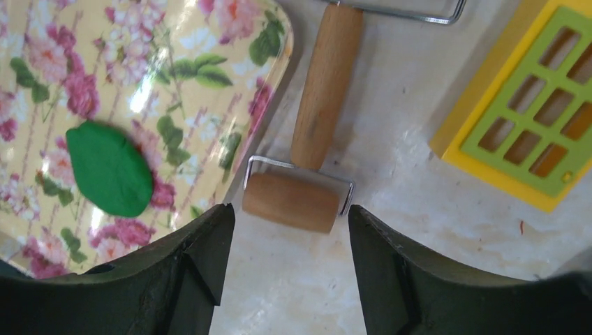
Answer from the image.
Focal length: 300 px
closest to cam between the small wooden roller located at (294, 201) and the surface at (345, 252)? Answer in a sentence.
It's the small wooden roller located at (294, 201).
How far off is the surface at (220, 275) from whoever took this picture? Roughly is fine. Tell me briefly.
12 cm.
Measure the straight-line distance from the small wooden roller located at (294, 201) to the surface at (509, 167). Roughly is fine. Answer in a sentence.
The distance is about 12 cm.
Work out how far the surface at (576, 128) is from the camera's viewpoint. Roughly is fine. Answer in a sentence.
Its depth is about 14 cm.
Which of the surface at (519, 42) and the surface at (169, 102) is at the front, depth-wise? Answer in a sentence.
I'd say the surface at (519, 42).
